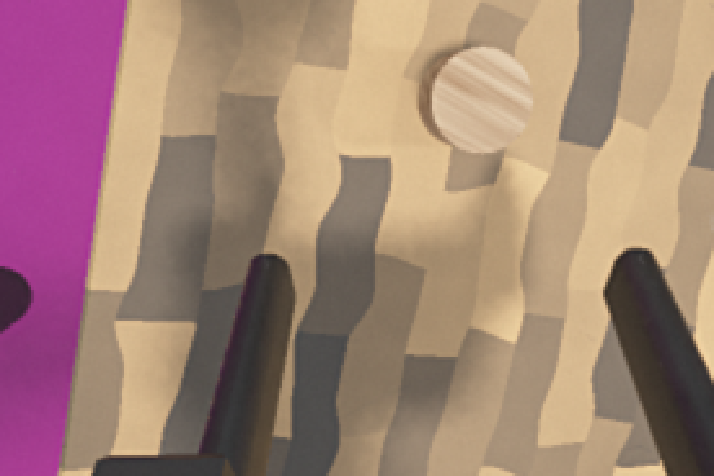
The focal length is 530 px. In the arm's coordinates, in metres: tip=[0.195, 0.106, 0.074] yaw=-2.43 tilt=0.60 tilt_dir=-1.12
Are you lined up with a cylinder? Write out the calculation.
Cylinder: at (477, 99)
Going straight down, the gripper lands at: (395, 205)
Offset right in the picture ≈ 0.024 m
Offset up in the picture ≈ 0.039 m
Picture right, in the arm's axes = (cos(yaw), sin(yaw)) = (cos(-2.43), sin(-2.43)) = (-0.757, -0.653)
Picture up, in the arm's axes = (-sin(yaw), cos(yaw)) = (0.653, -0.757)
Move = offset right × picture right + offset up × picture up = 0.024 × (-0.757, -0.653) + 0.039 × (0.653, -0.757) = (0.007, -0.045) m
Target = tip + move = (0.195, 0.106) + (0.007, -0.045) = (0.202, 0.061) m
Length of the move = √(0.007² + (-0.045)²) = 0.046 m
Lined up (within 0.02 m)? 0.046 ≥ 0.02, so no
